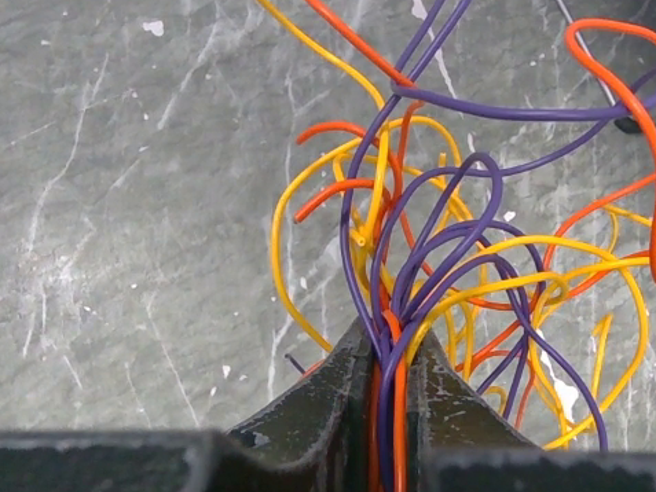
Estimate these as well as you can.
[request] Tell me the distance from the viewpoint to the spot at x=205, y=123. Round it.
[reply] Around 39 centimetres.
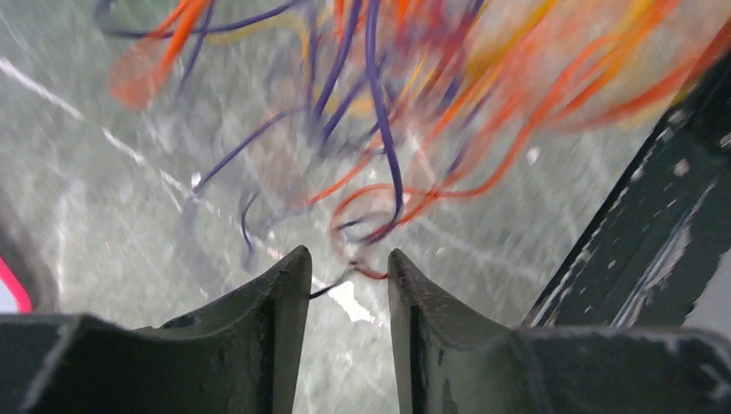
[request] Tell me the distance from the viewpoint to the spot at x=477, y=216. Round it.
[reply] Around 28 centimetres.
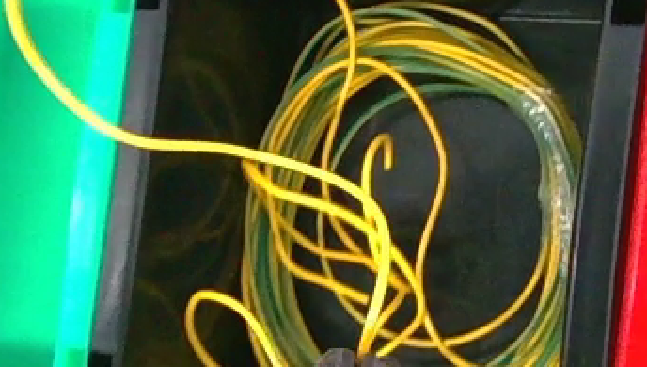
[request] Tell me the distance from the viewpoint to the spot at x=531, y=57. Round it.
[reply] Around 25 centimetres.
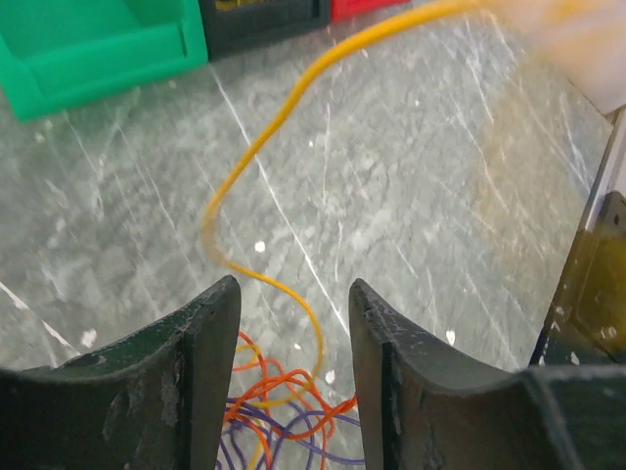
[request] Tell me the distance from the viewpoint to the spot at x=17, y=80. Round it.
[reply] Around 21 centimetres.
